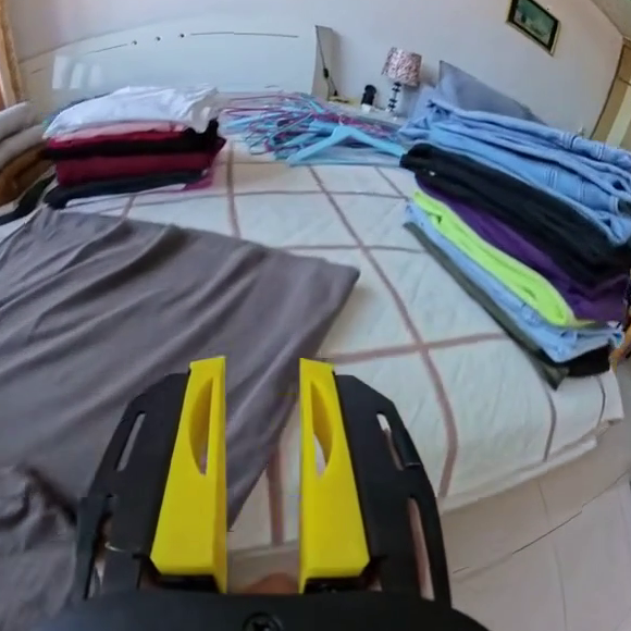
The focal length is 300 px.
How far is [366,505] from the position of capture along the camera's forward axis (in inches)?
2.49

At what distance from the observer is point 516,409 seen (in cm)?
31.2

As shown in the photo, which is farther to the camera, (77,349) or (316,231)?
(316,231)

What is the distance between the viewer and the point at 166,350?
0.27 metres

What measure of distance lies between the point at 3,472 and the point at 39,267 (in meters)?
0.31

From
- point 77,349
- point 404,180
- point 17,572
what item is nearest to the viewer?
point 17,572

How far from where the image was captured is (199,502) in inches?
2.28

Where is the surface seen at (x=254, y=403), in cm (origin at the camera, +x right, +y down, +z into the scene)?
(-5.3, 7.5, 25.4)

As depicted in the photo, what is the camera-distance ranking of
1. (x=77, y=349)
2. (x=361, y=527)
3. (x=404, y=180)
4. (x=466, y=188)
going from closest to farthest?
(x=361, y=527), (x=77, y=349), (x=466, y=188), (x=404, y=180)

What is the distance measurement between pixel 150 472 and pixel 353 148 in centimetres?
96.2

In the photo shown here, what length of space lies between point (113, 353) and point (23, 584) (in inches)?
9.07

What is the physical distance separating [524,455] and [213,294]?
0.42 meters

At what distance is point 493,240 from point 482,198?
6.0 centimetres

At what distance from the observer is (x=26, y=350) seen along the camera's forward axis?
0.23 metres

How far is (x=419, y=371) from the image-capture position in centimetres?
31.5

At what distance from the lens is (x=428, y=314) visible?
0.38 metres

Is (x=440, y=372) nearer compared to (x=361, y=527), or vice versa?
(x=361, y=527)

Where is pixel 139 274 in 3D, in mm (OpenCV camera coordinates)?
(-207, -60, 334)

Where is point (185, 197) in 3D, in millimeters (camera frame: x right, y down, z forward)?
(-221, -223, 510)

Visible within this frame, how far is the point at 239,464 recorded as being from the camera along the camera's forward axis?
0.721 ft

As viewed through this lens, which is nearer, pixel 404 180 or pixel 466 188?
pixel 466 188

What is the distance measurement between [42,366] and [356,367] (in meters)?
0.32

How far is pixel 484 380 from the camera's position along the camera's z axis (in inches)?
12.86
